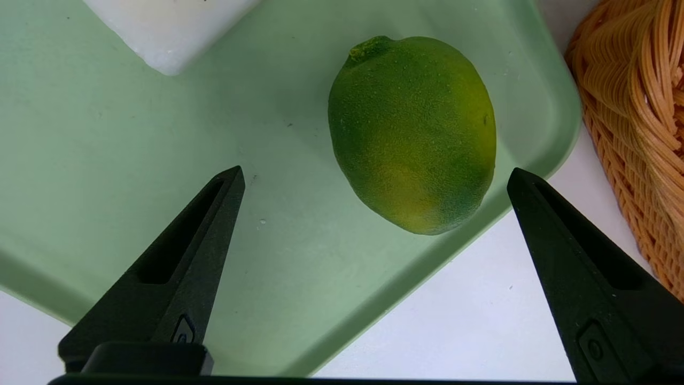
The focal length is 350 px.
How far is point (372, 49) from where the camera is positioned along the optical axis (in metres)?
0.12

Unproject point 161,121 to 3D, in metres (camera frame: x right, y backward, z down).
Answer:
(-0.081, -0.153, -0.033)

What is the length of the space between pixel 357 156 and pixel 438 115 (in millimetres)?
32

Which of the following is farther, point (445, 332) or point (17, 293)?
point (445, 332)

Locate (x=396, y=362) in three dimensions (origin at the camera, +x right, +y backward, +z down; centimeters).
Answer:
(3.6, -23.6, 11.4)

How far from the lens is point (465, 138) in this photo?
0.12 metres

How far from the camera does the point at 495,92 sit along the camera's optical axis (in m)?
0.18

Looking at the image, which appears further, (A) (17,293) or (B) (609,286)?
(A) (17,293)

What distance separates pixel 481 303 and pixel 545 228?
15.5 centimetres

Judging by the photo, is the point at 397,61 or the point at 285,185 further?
the point at 285,185

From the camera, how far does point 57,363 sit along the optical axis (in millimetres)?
186

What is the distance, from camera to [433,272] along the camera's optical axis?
0.669 feet

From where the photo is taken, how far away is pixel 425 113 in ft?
0.37

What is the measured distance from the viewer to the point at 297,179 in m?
0.17

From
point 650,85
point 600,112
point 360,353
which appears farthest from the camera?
point 360,353

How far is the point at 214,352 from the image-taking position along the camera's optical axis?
0.668 ft

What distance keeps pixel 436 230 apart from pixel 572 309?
0.06m

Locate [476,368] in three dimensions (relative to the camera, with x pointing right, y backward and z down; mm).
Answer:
(98, -254, 128)

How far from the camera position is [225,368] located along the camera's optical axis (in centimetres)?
21.0

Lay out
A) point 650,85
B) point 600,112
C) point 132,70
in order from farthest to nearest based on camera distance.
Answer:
point 600,112 → point 132,70 → point 650,85

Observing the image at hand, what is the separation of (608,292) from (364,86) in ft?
0.29

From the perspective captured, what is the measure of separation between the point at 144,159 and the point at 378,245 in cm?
12.6

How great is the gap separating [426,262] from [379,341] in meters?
0.06
